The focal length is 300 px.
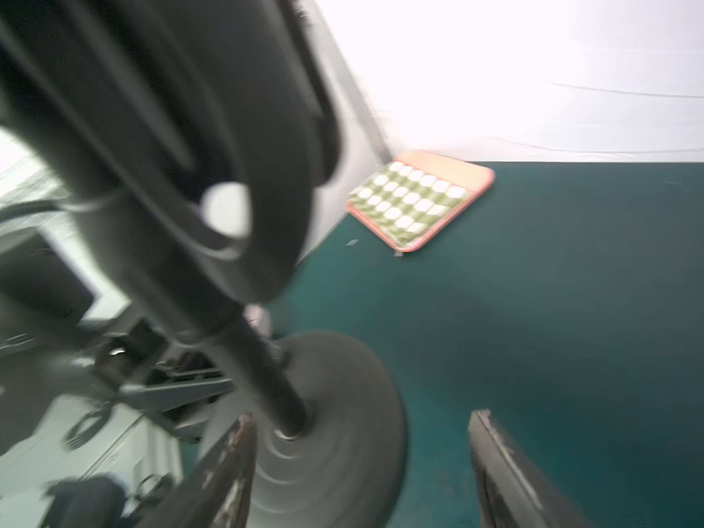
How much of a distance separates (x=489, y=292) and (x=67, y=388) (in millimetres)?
436

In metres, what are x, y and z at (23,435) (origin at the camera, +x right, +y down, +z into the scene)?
(-0.238, 0.116, 0.225)

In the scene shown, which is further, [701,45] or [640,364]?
[701,45]

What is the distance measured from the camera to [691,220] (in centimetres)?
33.1

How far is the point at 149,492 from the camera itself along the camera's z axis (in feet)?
1.511

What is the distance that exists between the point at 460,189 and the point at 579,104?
197 millimetres

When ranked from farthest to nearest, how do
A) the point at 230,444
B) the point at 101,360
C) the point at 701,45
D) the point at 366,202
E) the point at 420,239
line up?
the point at 366,202 > the point at 420,239 > the point at 701,45 > the point at 101,360 > the point at 230,444

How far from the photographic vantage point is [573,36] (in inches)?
14.82

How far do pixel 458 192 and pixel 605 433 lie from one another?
1.268 feet

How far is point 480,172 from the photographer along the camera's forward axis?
554 mm

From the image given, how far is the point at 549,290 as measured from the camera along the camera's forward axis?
0.364 meters

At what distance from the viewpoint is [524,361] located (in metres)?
0.328

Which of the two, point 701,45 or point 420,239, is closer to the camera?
point 701,45

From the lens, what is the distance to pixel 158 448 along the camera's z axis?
53.5 cm

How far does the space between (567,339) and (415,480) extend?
0.686 ft

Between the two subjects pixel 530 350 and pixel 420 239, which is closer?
pixel 530 350

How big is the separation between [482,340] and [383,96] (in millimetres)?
552

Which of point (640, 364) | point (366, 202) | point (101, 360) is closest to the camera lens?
point (101, 360)

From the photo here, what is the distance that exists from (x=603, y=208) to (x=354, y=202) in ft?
1.544

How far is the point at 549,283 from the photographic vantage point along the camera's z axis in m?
0.370

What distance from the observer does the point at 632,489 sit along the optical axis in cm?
23.0

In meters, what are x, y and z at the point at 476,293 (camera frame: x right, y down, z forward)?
(0.171, 0.038, 0.415)

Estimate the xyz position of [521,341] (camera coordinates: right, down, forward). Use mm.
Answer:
(192, 82, 343)
